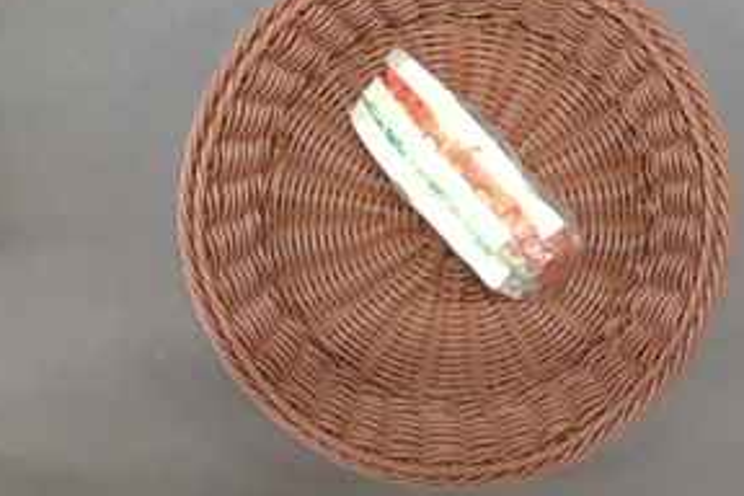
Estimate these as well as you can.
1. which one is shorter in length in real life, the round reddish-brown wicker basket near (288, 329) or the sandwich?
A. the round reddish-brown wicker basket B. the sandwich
B. the sandwich
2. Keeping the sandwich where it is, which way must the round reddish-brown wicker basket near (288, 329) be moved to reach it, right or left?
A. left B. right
B. right
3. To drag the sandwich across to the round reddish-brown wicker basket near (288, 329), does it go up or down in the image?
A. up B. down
B. down
